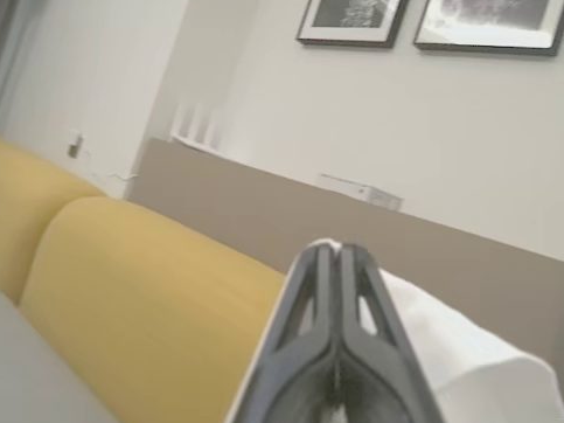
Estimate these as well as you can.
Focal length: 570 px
**Question:** Can you measure the point at column 138, row 230 to the point at column 486, row 43, in metres?
**Answer:** 1.00 m

**Question:** In terms of depth, which comes first from the camera: the point at column 138, row 230 or the point at column 243, row 137?
**Answer:** The point at column 138, row 230

**Question:** camera to the point at column 380, row 13 distance pls
Give it in metres.
**Answer:** 1.73 m

**Question:** How far back from the lens is the point at column 486, row 43, in metres?
**Answer:** 1.45 m

**Question:** Now find how far the point at column 380, row 13 is from the point at column 127, row 4. Give it in metres.
**Answer:** 1.19 m

